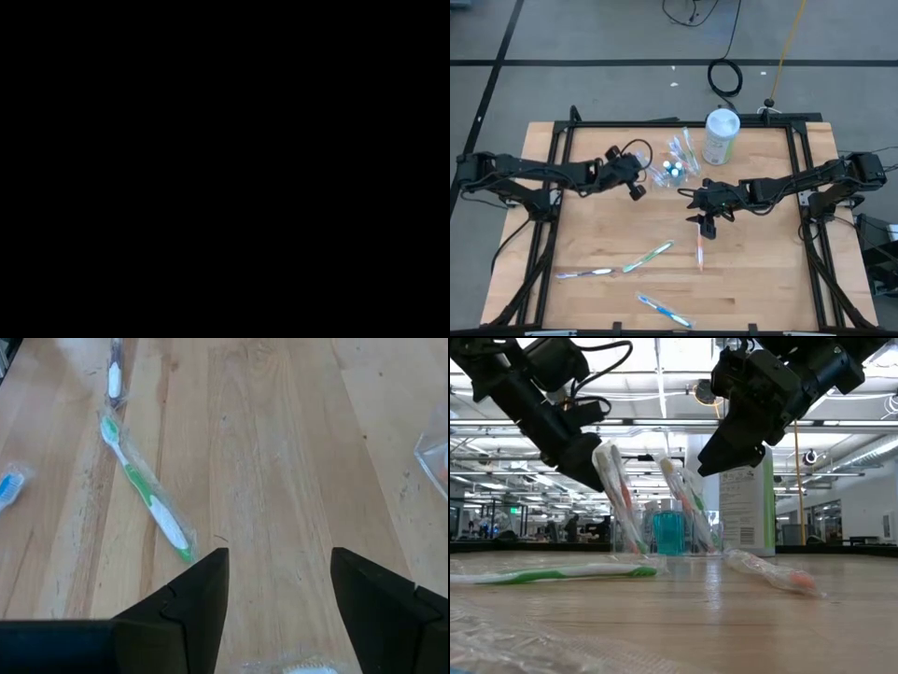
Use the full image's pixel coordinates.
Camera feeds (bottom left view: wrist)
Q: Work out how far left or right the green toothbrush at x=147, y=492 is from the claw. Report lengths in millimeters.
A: That's 101 mm left.
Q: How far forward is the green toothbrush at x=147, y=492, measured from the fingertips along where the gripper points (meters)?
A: Estimated 0.157 m.
